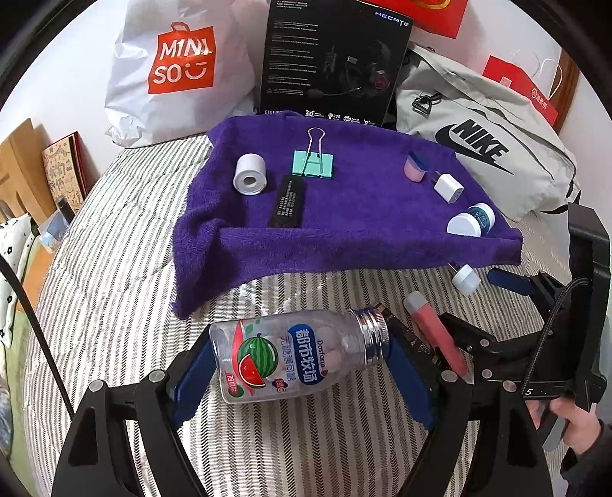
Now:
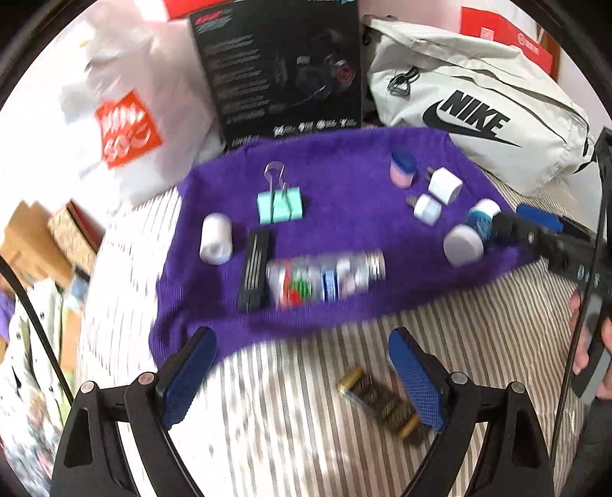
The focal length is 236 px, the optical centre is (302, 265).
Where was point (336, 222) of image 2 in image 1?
[359, 190]
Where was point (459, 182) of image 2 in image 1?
[461, 187]
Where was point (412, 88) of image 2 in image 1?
[433, 109]
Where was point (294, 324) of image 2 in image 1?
[334, 246]
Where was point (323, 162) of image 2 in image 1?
[349, 146]
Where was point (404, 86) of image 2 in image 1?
[426, 106]
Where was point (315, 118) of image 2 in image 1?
[343, 113]
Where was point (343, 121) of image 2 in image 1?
[366, 122]
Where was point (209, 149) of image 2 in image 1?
[242, 110]
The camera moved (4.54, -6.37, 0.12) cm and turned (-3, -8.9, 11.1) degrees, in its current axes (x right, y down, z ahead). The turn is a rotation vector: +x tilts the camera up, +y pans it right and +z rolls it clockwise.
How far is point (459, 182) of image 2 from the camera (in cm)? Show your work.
Match in image 1: (461, 187)
Lens distortion: too large to triangulate
Estimated depth ≈ 19.4 cm
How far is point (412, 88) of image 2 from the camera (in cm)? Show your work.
Match in image 1: (433, 109)
Lens distortion: too large to triangulate
Estimated depth ≈ 22.8 cm
